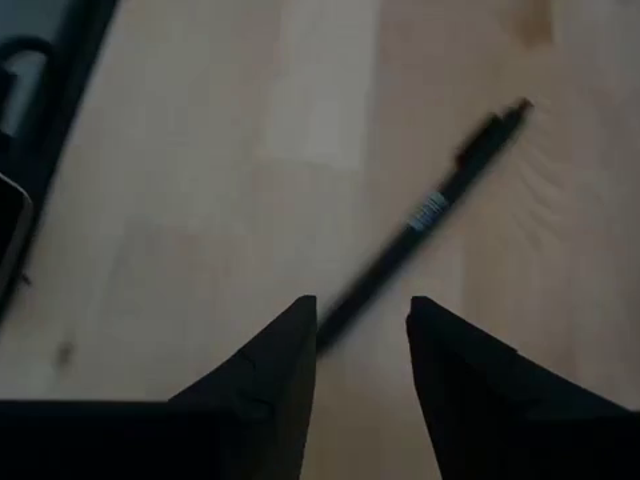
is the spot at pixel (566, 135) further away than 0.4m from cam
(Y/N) N
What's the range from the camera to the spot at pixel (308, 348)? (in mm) 84mm
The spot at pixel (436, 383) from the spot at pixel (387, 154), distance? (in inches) 4.6in
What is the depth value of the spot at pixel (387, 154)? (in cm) 18.0cm
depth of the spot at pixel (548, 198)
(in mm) 178mm
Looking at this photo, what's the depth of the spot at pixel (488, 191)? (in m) 0.177m
